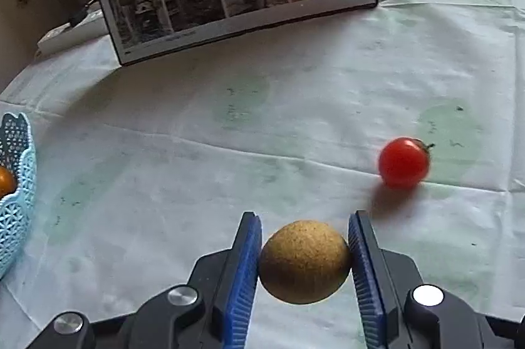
Moving the red cherry tomato seen at x=403, y=162 which way, left or right, would make it more off-centre in the picture? right
If a cursor moved straight across the picture from left to right, would it pass the red cherry tomato seen at x=403, y=162 before the brown kiwi-like fruit seen at x=306, y=258? no
If a horizontal line sweeps down the photo from its top edge, which would it touch first, the red cherry tomato seen at x=403, y=162 or the brown kiwi-like fruit seen at x=306, y=258? the red cherry tomato
If the brown kiwi-like fruit seen at x=306, y=258 and the red cherry tomato seen at x=403, y=162 swapped places, would the brown kiwi-like fruit seen at x=306, y=258 end up farther from the camera than it is now? yes
